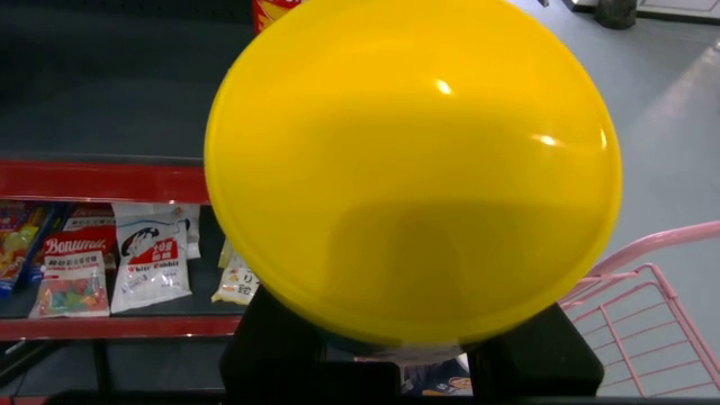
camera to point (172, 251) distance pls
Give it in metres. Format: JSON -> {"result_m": 0.70}
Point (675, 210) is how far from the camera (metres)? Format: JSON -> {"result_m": 1.74}
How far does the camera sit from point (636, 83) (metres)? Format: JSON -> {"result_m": 2.34}
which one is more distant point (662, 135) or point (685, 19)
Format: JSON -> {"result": "point (685, 19)"}
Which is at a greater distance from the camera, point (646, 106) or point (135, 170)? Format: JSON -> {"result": "point (646, 106)"}
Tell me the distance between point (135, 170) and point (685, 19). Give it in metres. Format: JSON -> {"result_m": 4.11}
